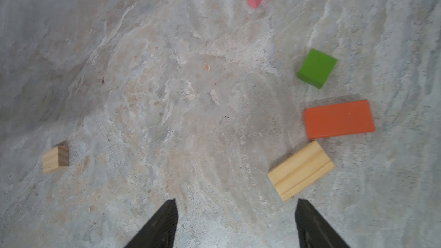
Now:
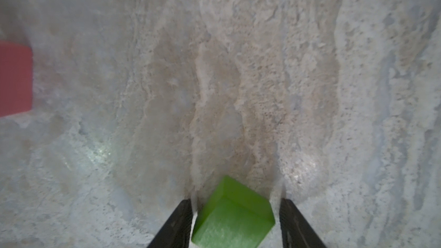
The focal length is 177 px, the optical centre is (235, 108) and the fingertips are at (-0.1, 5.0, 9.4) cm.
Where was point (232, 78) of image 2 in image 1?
[338, 12]
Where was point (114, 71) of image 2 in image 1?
[293, 1]
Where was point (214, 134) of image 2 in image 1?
[323, 30]
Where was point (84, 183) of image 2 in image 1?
[259, 38]
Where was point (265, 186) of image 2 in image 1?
[340, 58]
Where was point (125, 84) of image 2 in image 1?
[294, 6]
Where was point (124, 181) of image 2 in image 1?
[276, 41]
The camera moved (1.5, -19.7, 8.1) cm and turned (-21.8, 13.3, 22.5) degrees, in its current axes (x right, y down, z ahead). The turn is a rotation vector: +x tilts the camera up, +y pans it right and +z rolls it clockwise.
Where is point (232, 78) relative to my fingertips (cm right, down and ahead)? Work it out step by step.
Same point in image 1: (338, 12)
Lens distortion: small
Without the rotation = (338, 12) rotated by (21.8, -13.3, -22.5) degrees = (248, -126)
Disparity in y = -126 - 78 = -204 px
Pixels from centre = -126 - 108 = -234 px
Depth = (focal length * move down - pixels from centre * move ahead) / disparity = (177 * (-19.7) - (-234) * 8.1) / (-204) = (-3486.9 - (-1895.4)) / (-204) = -1591.5 / (-204) = 7.8 cm
Right of the camera = (x - centre x) * depth / focal length = (232 - 235) * 7.8 / 177 = -0.1 cm
Down from the camera = (y - centre y) * depth / focal length = (78 - 108) * 7.8 / 177 = -1.3 cm
Offset = (right, down, depth) - fingertips = (-0.1, -1.3, 7.8) - (-0.1, 5.0, 9.4) = (0.0, -6.3, -1.6) cm
Would closing now pinch that exact spot? no
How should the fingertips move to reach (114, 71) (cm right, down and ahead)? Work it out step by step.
Same point in image 1: (293, 1)
Lens distortion: small, but non-square pixels can throw off triangulation
Estimated depth ~ 8.3 cm
Right of the camera = (x - centre x) * depth / focal length = (114 - 235) * 8.3 / 177 = -5.7 cm
Down from the camera = (y - centre y) * depth / focal length = (71 - 108) * 8.3 / 177 = -1.7 cm
Offset = (right, down, depth) - fingertips = (-5.7, -1.7, 8.3) - (-0.1, 5.0, 9.4) = (-5.6, -6.7, -1.1) cm
Would closing now pinch that exact spot? no
